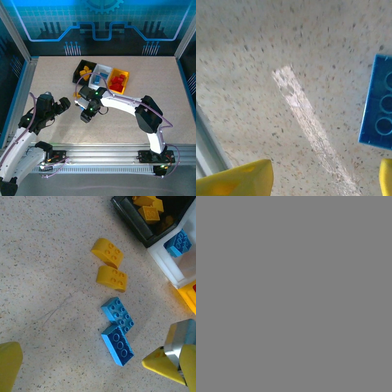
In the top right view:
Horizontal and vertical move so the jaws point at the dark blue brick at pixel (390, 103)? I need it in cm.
right: 4 cm, then up: 1 cm
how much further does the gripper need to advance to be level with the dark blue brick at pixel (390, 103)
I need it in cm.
around 5 cm
